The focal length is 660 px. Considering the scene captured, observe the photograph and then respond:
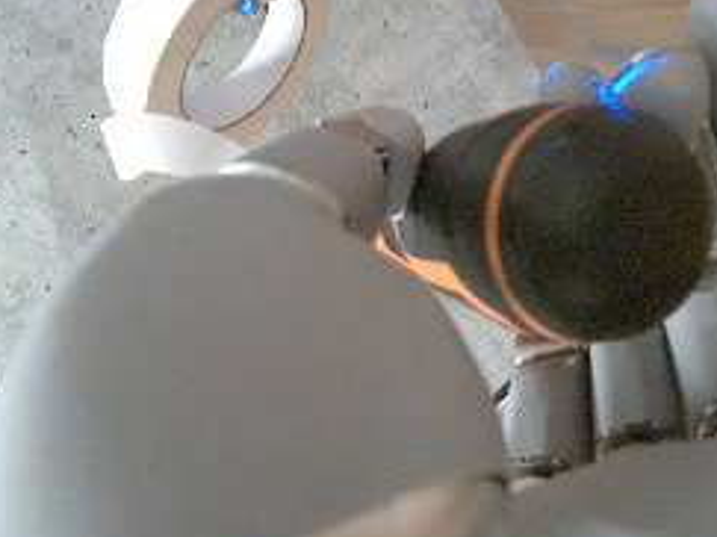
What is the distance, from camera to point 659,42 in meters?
0.519

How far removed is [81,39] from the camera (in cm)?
83.6

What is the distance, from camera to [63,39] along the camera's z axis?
835mm

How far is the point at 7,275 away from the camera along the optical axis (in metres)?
0.901

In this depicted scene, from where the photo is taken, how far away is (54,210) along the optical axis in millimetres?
885

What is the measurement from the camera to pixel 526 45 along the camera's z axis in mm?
849

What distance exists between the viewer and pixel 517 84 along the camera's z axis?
875mm

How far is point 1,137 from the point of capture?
0.859m

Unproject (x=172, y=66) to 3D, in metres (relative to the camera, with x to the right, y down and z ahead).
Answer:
(-0.075, -0.079, 0.302)

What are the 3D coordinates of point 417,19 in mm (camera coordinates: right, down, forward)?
(83, -294, 848)

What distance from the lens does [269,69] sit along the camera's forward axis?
37.6cm

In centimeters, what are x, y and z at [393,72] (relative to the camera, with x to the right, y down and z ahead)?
(5.3, -23.4, 86.3)
